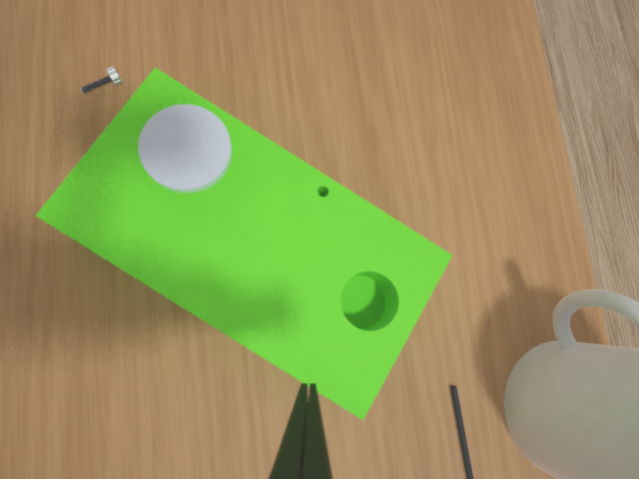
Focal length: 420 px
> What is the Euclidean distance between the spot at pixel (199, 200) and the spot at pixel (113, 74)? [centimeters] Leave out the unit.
12.1
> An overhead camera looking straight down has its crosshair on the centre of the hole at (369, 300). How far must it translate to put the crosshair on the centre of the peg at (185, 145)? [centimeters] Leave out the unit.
13.8
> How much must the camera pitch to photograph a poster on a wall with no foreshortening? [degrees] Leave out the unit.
78
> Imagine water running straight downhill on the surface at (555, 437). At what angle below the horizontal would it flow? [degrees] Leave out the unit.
90
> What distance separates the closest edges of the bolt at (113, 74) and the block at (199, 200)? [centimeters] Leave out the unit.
3.4
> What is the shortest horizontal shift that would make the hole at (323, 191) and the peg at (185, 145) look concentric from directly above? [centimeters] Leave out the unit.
8.3
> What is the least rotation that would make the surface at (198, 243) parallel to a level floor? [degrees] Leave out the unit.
0
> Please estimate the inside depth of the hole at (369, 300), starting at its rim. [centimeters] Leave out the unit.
3.0
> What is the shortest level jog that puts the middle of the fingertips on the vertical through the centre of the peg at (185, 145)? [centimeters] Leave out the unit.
14.0
